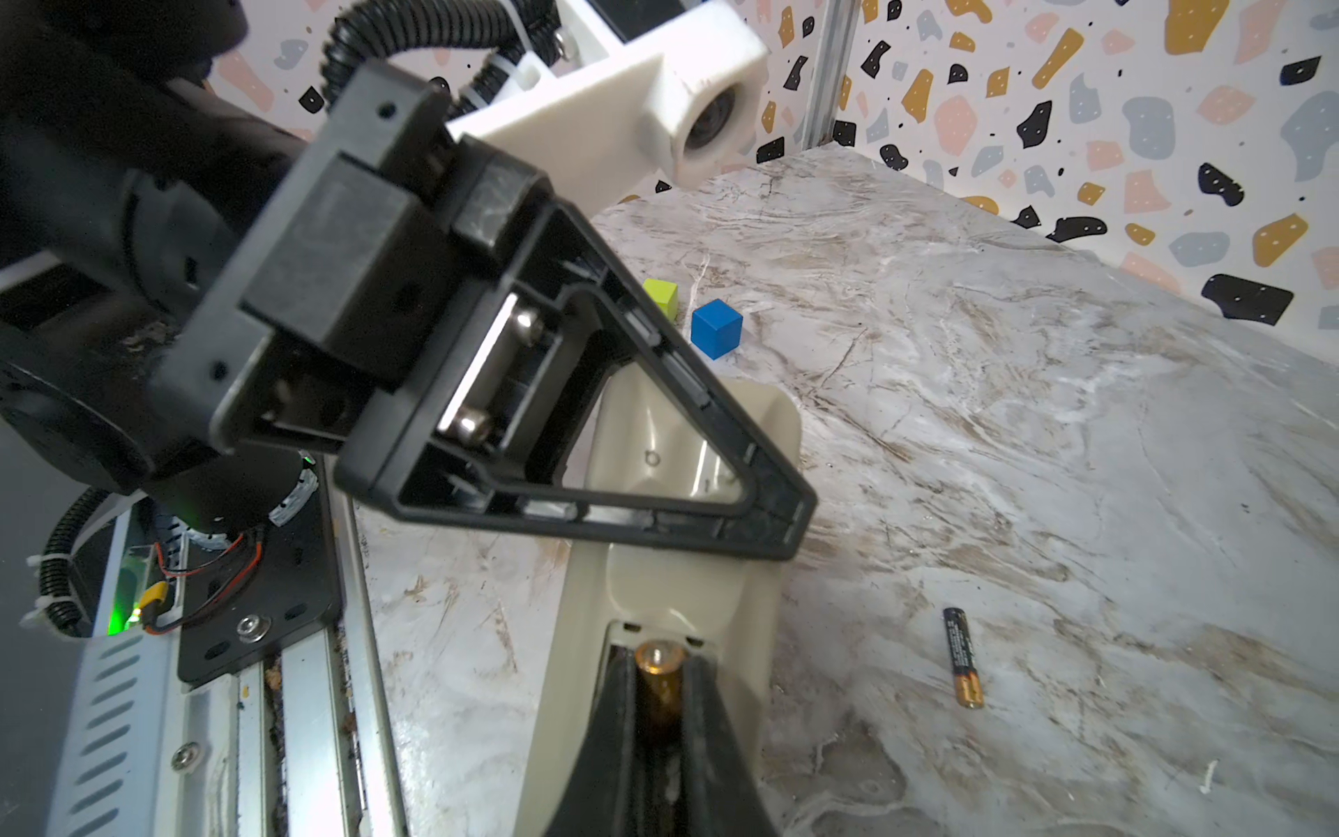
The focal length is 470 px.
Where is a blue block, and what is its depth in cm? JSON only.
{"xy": [718, 323], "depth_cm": 37.5}
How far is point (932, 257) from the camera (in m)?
0.49
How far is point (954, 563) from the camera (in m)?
0.27
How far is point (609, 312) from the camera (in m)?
0.09
